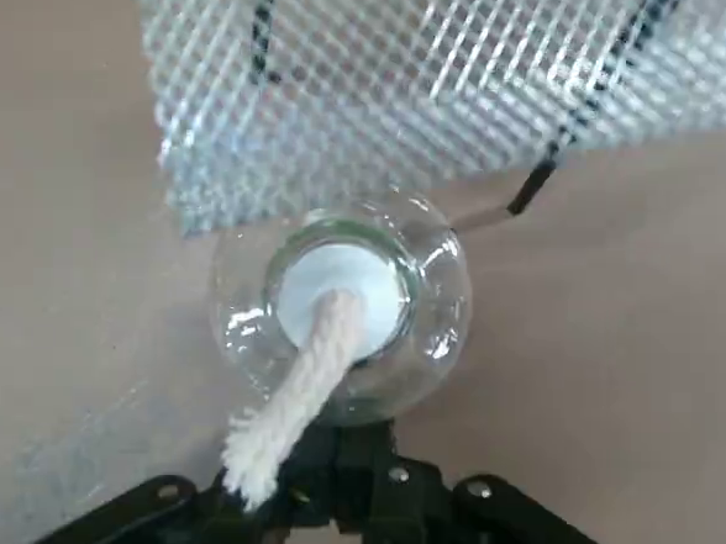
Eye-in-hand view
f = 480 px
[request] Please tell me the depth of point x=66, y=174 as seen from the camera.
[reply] 7.3 inches.
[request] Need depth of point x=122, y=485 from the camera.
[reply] 7.2 inches.
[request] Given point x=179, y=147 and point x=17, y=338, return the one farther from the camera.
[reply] Point x=17, y=338.
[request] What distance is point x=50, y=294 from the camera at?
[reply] 7.2 inches.
